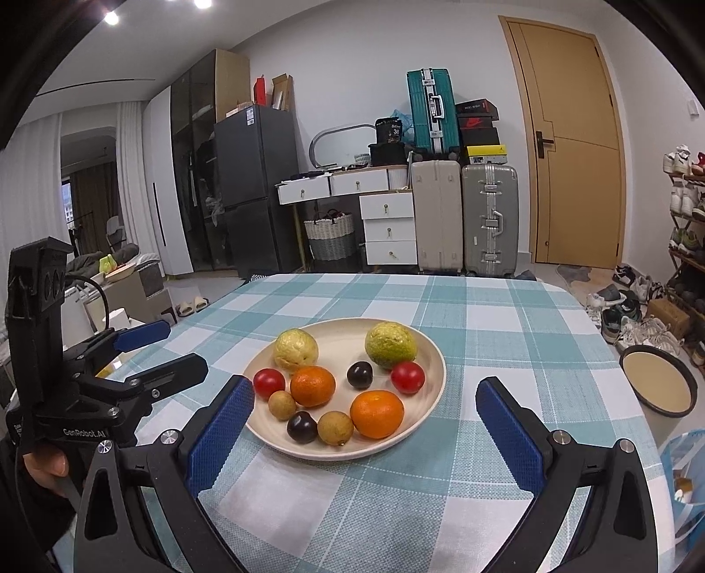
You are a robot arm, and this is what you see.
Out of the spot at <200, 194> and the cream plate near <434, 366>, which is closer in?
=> The cream plate near <434, 366>.
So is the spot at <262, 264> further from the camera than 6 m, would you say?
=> No.
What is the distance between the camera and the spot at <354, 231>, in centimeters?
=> Approx. 228.7 cm.
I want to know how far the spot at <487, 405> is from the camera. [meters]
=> Approx. 0.094 m.
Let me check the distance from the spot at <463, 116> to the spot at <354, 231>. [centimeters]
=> Approx. 136.7 cm.
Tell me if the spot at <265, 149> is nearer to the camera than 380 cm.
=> Yes.
